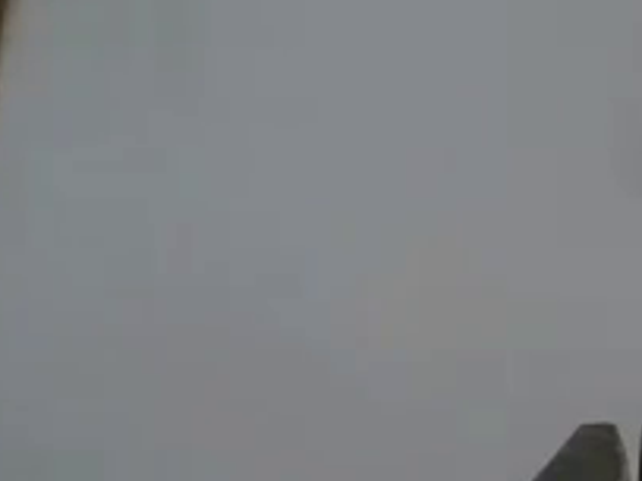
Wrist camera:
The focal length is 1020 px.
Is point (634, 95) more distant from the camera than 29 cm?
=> yes
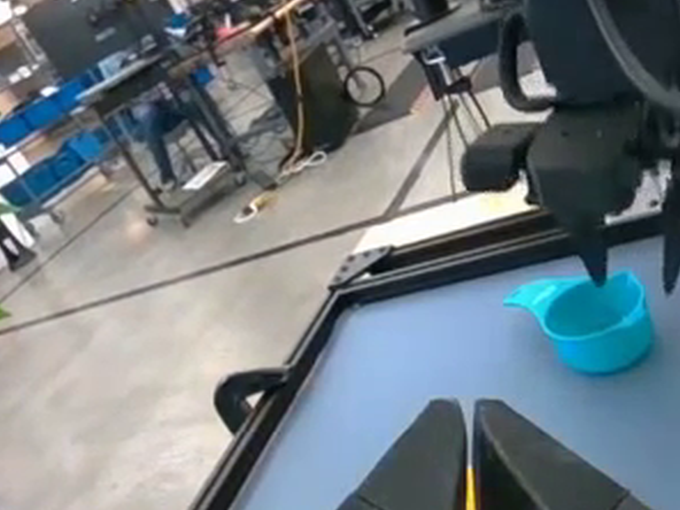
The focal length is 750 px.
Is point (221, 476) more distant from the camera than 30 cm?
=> yes
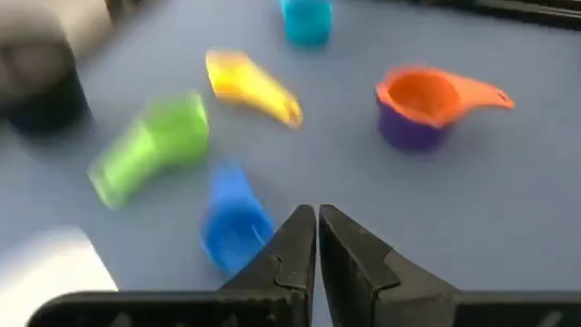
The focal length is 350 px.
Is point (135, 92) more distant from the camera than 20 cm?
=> yes
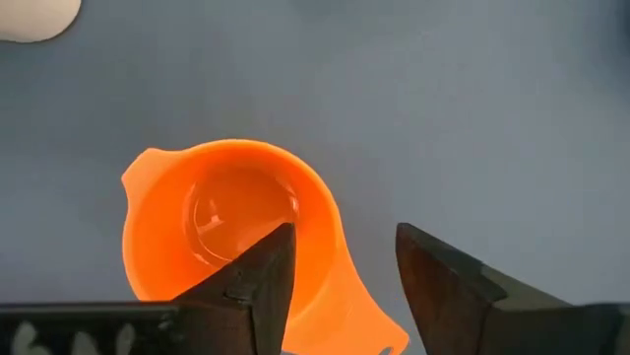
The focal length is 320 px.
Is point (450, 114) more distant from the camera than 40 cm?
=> no
